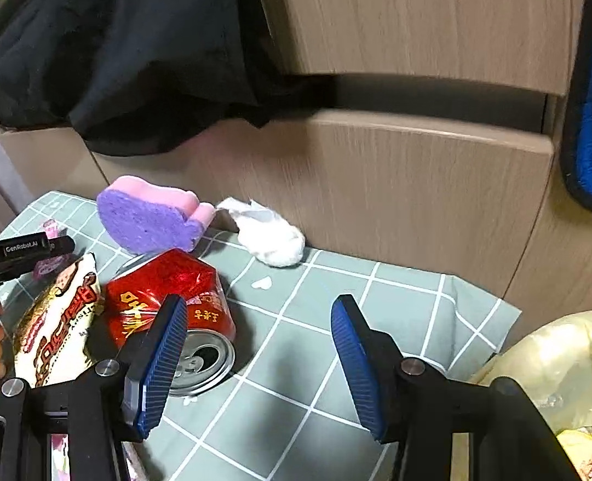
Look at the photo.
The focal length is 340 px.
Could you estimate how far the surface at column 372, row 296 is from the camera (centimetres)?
22.1 cm

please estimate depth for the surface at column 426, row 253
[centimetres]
21.7 cm

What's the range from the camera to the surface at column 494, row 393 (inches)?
2.8 in

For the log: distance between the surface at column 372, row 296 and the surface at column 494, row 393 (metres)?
0.151 m

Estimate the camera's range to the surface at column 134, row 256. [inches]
11.5 in

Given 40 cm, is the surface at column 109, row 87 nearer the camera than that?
yes

